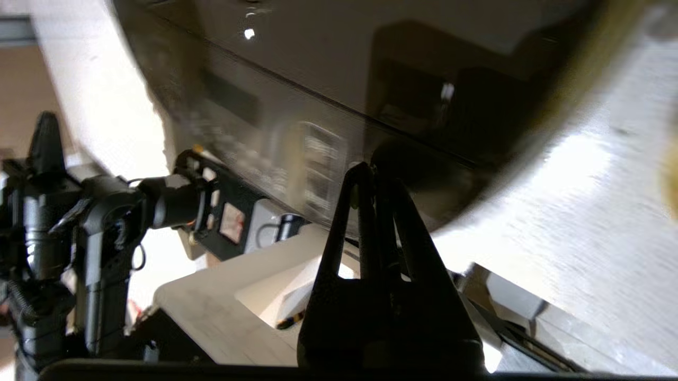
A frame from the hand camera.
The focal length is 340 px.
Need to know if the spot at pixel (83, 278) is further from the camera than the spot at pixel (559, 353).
Yes

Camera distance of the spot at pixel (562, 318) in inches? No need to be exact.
12

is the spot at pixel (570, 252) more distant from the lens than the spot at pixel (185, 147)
No

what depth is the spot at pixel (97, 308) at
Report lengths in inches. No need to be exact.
19

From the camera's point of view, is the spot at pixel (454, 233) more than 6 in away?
Yes

